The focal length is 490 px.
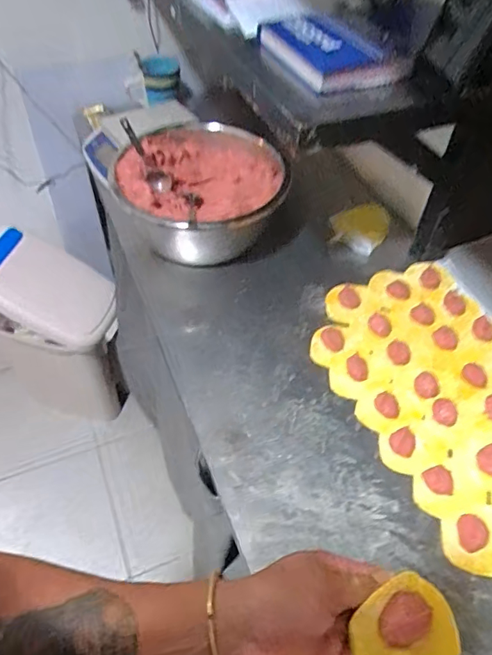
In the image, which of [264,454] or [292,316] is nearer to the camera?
[264,454]

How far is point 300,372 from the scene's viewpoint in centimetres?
69.8

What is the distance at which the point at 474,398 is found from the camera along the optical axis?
0.672m

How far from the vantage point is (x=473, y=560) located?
21.38 inches

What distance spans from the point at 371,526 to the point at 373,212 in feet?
1.740

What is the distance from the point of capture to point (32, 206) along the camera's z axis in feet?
3.776

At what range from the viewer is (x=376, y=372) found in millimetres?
695

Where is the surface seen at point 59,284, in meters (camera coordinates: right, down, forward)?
(-0.456, -0.104, 1.210)

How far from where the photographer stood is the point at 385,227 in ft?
2.830

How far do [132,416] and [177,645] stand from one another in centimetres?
116.5

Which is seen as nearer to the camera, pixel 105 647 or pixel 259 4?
pixel 105 647

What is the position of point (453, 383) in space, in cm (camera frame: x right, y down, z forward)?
(28.8, 7.8, 68.6)

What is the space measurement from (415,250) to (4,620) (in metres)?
0.772

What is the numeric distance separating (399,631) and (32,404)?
141.3 cm

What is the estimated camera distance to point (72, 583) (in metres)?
0.366

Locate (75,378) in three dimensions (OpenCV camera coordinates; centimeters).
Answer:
(-51.6, 15.4, 149.4)

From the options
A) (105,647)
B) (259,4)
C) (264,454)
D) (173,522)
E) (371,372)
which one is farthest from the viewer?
(173,522)

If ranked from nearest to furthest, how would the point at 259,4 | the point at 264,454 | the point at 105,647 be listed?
the point at 105,647 → the point at 264,454 → the point at 259,4

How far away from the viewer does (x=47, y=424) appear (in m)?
1.537

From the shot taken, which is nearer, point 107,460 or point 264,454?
point 264,454

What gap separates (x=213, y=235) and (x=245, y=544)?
435 mm

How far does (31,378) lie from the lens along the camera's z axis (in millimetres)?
1522

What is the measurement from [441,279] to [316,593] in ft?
1.966
